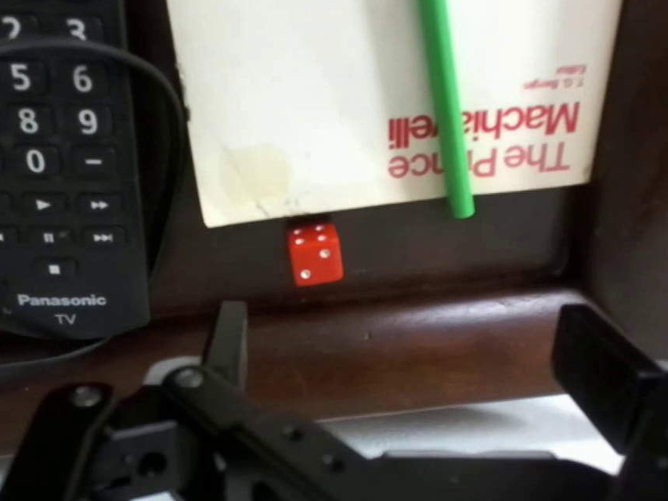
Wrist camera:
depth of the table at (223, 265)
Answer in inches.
It's about 7.6 inches away.
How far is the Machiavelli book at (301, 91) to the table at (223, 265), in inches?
Straight line: 2.5 inches.
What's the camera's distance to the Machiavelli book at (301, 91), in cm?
It's 16.8 centimetres away.
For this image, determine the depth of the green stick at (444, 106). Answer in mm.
Roughly 171 millimetres.
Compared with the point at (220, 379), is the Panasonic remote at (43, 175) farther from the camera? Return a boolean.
true
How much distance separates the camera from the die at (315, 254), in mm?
188 millimetres, roughly.
